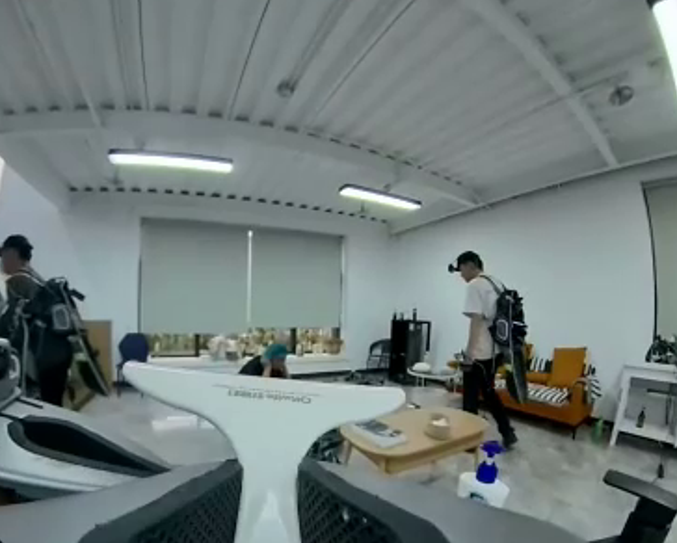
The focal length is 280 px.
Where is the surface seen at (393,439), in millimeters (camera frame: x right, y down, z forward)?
(310, 821, 1274)

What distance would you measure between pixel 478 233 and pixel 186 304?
4.411 meters

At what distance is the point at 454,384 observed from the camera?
3283 millimetres

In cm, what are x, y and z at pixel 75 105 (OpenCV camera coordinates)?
(-205.6, -156.1, 161.8)

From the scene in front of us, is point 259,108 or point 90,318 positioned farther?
point 90,318

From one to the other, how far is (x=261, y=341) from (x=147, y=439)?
265.0cm

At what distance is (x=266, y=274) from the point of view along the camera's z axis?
4457 mm

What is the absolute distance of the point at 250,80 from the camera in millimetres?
1947

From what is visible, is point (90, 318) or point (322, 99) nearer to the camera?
point (322, 99)

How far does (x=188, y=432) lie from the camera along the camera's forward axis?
196.3cm

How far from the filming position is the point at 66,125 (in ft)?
5.284

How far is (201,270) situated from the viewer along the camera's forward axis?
3934mm

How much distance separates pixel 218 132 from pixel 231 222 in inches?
80.51

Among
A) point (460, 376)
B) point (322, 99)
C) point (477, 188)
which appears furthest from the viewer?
point (477, 188)

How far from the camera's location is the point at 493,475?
0.330m

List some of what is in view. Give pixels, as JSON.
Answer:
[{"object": "standing person", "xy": [480, 337]}, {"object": "squeegee", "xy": [261, 393]}]

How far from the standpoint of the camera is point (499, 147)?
2897 millimetres

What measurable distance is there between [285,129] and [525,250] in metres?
3.170
